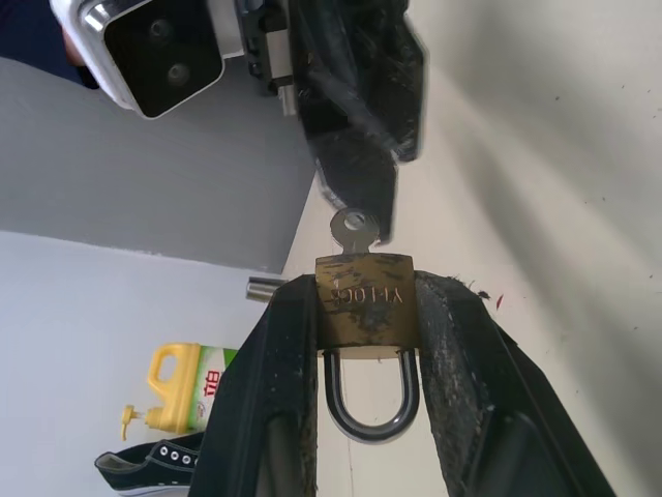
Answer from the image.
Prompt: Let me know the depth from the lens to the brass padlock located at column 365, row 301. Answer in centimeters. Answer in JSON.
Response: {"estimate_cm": 8.8}

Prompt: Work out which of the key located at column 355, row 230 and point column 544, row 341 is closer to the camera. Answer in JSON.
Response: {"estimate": "key located at column 355, row 230"}

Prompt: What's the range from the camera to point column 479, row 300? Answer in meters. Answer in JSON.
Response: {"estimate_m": 0.077}

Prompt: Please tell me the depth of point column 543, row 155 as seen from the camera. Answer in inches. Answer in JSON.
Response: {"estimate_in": 6.6}

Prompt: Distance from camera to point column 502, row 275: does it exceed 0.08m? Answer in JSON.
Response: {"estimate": true}

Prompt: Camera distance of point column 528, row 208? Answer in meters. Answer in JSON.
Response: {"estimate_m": 0.172}

